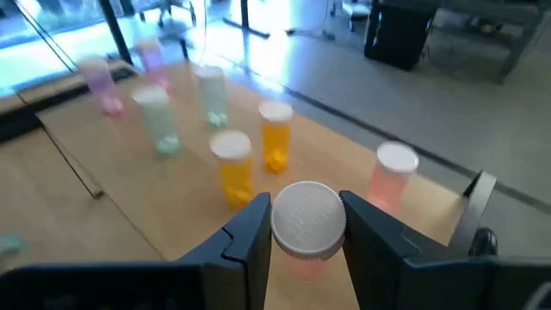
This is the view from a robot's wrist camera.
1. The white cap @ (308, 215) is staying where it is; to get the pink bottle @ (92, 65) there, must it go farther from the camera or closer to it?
closer
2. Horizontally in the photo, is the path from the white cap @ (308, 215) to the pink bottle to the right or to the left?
left
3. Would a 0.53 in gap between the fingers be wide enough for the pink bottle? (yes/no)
no
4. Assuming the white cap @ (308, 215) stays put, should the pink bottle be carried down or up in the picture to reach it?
down
